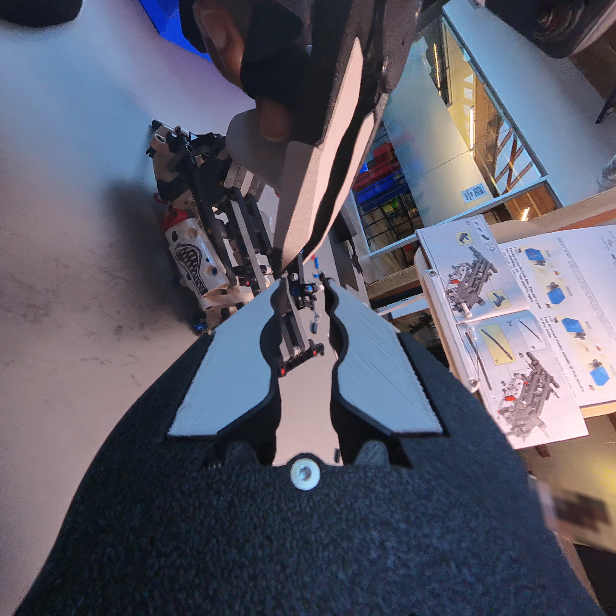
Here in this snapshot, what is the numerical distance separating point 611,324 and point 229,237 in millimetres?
593

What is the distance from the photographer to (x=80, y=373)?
0.445 feet

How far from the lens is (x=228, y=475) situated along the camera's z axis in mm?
51

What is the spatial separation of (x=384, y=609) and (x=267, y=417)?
42 millimetres

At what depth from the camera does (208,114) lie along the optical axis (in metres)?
0.321

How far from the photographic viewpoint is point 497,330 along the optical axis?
0.422m

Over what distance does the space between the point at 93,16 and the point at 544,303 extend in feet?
2.162

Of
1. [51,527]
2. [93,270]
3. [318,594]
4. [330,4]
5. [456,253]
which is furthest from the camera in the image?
[456,253]

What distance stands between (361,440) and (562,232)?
24.37 inches

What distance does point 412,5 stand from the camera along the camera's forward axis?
123 millimetres

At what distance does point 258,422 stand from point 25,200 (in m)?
0.181

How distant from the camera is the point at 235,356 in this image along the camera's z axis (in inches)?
3.35

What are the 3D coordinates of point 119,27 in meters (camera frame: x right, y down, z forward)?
(-0.176, -0.262, 0.242)

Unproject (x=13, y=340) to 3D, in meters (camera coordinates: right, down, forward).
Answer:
(-0.136, 0.015, 0.120)

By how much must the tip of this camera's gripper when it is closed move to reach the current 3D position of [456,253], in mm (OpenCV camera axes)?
(270, -84, 317)

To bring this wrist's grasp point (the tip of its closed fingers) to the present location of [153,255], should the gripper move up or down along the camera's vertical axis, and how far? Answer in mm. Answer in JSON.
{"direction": "up", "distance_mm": 25}

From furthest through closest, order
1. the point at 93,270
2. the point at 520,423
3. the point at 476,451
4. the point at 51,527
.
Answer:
the point at 520,423 → the point at 93,270 → the point at 51,527 → the point at 476,451

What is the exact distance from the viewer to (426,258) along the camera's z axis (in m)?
0.484

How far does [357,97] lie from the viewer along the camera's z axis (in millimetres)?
120

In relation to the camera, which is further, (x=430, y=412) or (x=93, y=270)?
(x=93, y=270)

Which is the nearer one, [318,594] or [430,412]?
[318,594]

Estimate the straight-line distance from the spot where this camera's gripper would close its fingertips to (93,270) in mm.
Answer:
131

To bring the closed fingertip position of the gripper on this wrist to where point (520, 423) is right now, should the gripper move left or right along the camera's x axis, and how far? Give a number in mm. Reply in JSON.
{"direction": "right", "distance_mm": 316}

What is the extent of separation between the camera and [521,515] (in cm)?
4.9

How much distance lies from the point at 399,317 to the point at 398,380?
13.411 feet

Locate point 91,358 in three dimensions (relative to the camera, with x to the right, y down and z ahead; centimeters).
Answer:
(-11.9, 2.8, 14.2)

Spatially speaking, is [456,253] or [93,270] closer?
[93,270]
